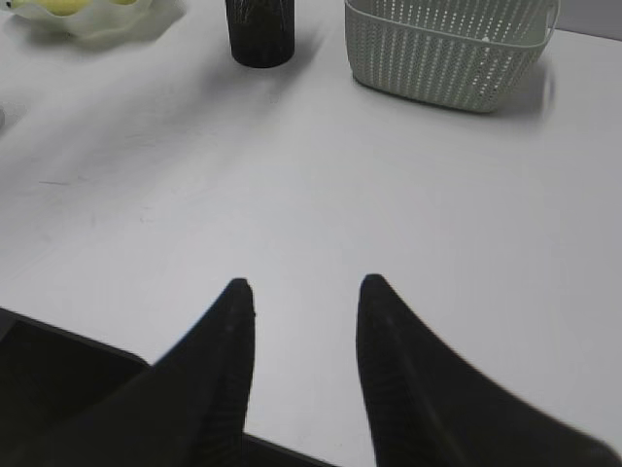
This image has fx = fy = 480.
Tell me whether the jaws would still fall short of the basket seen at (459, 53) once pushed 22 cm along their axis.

yes

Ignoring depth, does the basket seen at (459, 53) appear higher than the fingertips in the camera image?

yes

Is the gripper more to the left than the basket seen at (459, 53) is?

yes

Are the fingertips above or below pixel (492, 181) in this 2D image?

below

